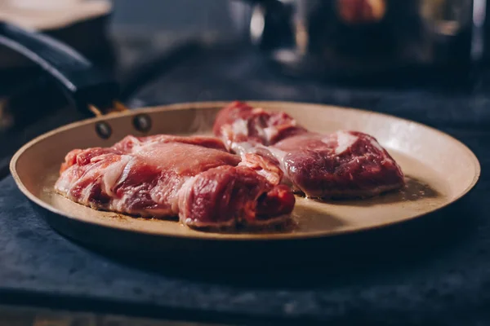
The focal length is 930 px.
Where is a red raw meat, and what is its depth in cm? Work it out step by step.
Position in the image: (177, 182)
Edges: (61, 169), (293, 196)
Size in the image = sqrt((293 - 61)^2 + (196 - 169)^2) = 234 px
True size: about 13.0 cm
Depth = focal length * true size / size in the image = 930 * 13.0 / 234 = 51.7 cm
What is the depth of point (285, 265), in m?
0.46
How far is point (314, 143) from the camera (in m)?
0.57
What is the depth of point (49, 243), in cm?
49.4
